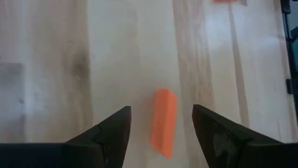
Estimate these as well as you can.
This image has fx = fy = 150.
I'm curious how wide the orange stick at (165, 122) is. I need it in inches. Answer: 0.8 in
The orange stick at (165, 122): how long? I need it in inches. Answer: 2.4 in
